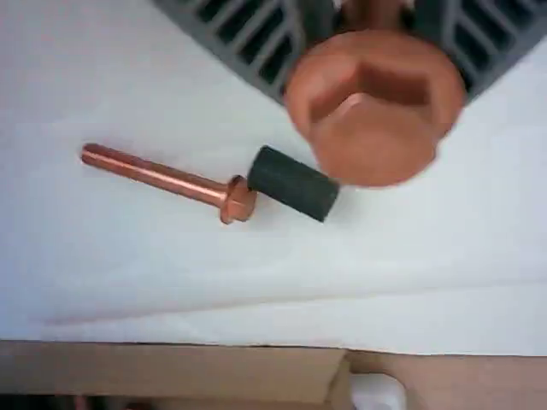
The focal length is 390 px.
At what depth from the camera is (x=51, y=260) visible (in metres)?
0.285

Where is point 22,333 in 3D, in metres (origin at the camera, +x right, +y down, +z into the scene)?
(-0.176, 0.090, 0.271)

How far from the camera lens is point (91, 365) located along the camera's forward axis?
0.270 meters

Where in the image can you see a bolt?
(372, 112)

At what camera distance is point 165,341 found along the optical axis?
11.25 inches

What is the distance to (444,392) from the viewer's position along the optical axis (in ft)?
1.011

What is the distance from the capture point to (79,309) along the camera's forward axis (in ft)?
0.922

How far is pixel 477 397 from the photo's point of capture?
311 millimetres

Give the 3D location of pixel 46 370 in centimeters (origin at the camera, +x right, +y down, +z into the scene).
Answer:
(-15.5, 11.3, 26.5)

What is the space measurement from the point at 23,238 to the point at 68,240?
0.103 ft

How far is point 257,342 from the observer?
29.6 cm

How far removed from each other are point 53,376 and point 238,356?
12.6 cm

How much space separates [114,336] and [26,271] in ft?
0.262

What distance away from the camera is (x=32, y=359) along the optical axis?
26.6 cm
